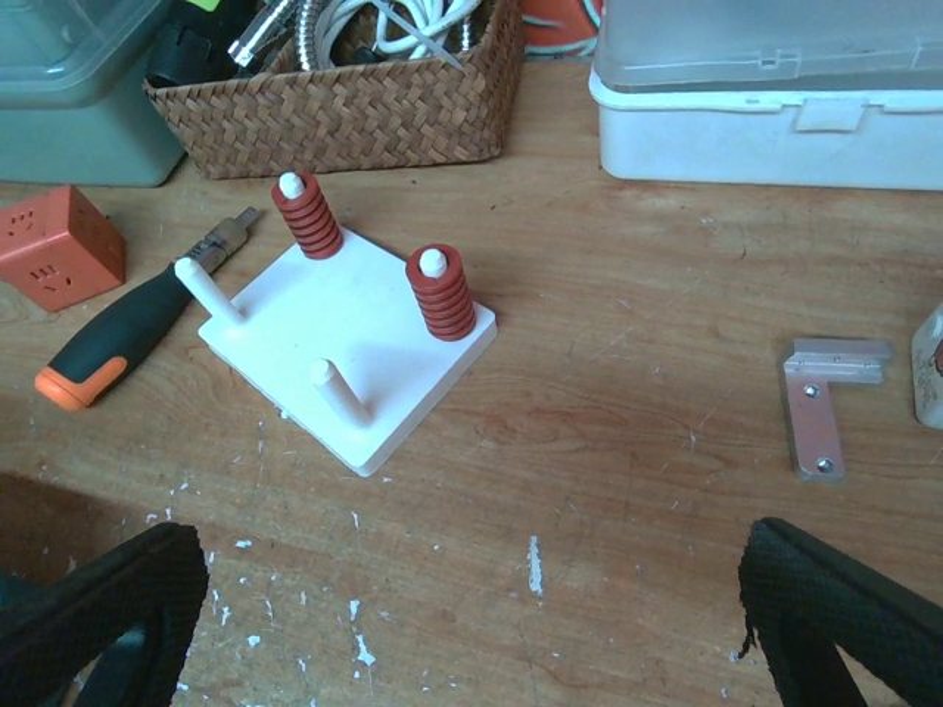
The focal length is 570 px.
> quick check: the orange-handled screwdriver left or right of the tool tip
Reply in plain English.
Left!
> what's the side-to-side gap from the fingers to the red cube
No need to be exact. Reply in plain English.
Best guess: 287 millimeters to the left.
> how far r the fingers from the metal bracket
No need to be exact. Reply in plain English.
261 millimeters in a straight line.
> Which gripper-frame move puts the fingers right at the white lidded box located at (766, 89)? No need to be exact. Reply in plain English.
Estimate: 163 millimeters to the right, 60 millimeters up and 284 millimeters forward.
> How much do I need to move up or down, in my own frame, to center the gripper on the wicker basket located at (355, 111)? No need to be exact. Reply in plain English.
The wicker basket is 42 millimeters up.
> Looking at this frame, how far are the fingertips from the white peg board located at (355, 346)? No need to be exact. Reply in plain English.
The white peg board is 261 millimeters away.
